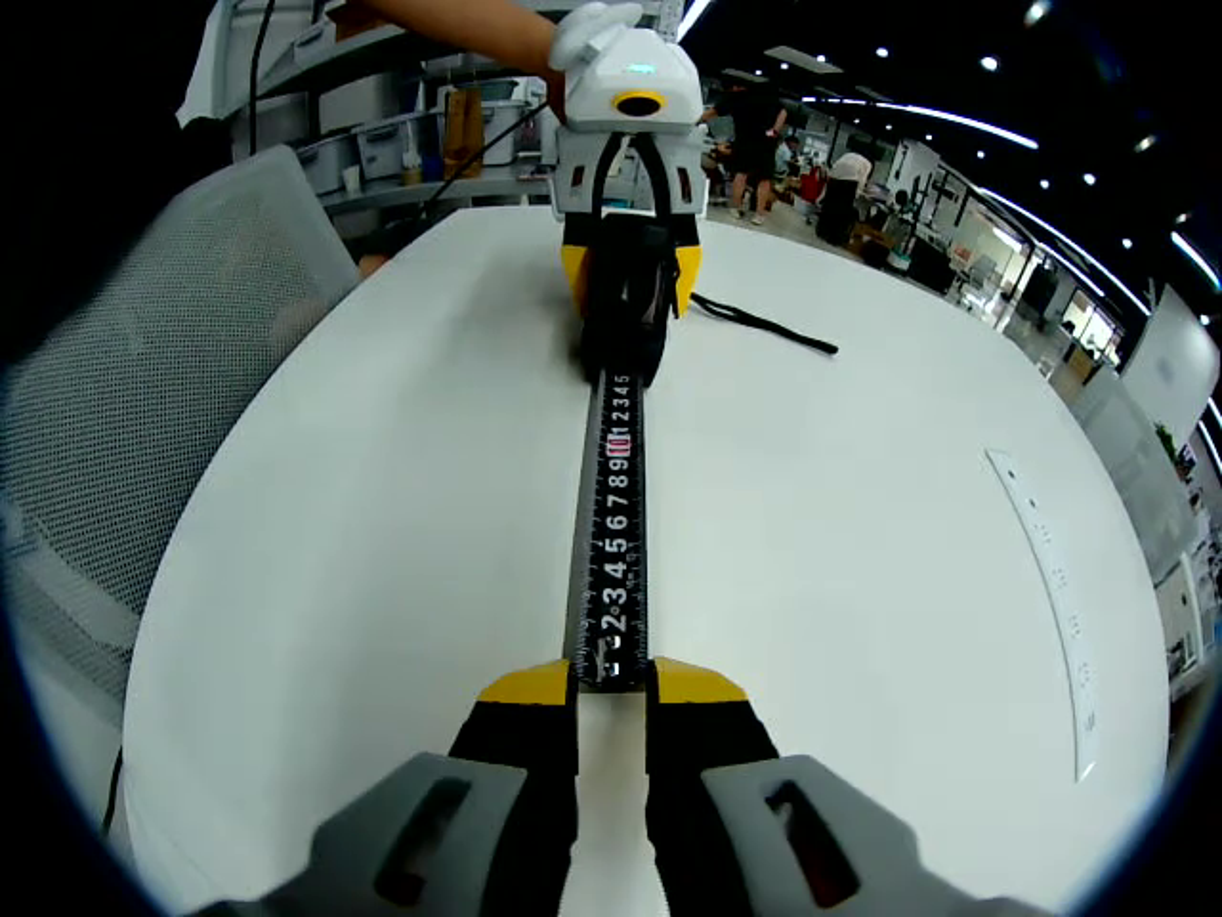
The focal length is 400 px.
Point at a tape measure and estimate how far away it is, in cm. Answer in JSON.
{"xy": [613, 625], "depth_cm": 13.2}
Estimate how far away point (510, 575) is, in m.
0.150
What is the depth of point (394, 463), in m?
0.179
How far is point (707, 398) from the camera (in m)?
0.229
